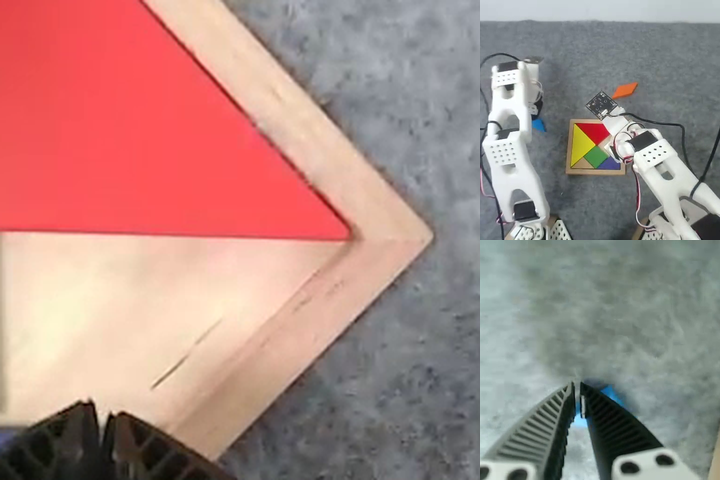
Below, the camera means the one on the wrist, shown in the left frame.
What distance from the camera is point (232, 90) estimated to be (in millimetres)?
162

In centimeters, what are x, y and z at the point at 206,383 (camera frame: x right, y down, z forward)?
(-0.6, 2.8, 16.4)

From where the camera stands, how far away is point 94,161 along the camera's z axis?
6.06 inches

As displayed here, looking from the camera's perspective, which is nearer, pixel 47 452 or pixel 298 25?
pixel 47 452

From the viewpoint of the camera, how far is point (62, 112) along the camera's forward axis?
0.501 ft

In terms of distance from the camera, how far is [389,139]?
177 millimetres

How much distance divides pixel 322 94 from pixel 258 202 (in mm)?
28

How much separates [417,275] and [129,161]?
64mm

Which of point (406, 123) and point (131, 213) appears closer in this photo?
point (131, 213)

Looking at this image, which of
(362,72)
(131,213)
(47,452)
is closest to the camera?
(47,452)

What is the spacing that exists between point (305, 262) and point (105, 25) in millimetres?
59

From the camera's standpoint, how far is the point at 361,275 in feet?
0.555

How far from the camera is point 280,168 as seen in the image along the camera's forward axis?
162mm

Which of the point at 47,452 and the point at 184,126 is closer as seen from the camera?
the point at 47,452

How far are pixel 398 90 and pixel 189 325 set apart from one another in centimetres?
6.3

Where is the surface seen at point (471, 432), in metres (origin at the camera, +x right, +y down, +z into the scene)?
(0.047, 0.040, 0.180)

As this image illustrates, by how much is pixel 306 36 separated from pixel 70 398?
85 millimetres

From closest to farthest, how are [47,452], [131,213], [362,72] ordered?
[47,452], [131,213], [362,72]

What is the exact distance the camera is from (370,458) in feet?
0.575

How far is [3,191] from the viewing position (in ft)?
0.492

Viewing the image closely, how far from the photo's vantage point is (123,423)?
13.1 centimetres

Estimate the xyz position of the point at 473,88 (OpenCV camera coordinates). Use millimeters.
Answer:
(46, -30, 181)

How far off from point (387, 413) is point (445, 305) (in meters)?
0.025
